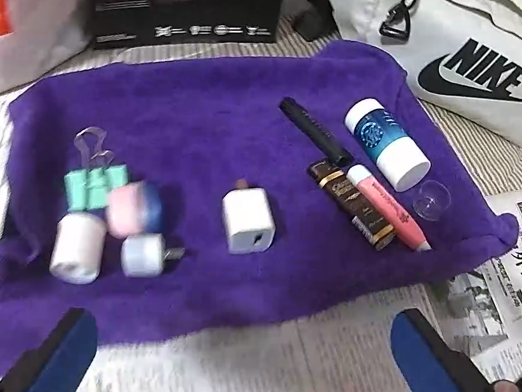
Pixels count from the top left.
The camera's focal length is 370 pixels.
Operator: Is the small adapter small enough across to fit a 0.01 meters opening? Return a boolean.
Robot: false
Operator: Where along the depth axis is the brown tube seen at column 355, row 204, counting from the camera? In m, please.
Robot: 0.252
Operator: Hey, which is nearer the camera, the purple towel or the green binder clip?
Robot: green binder clip
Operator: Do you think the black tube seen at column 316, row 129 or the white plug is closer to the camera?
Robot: white plug
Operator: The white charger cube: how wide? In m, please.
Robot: 0.029
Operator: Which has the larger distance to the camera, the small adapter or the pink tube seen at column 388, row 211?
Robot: pink tube
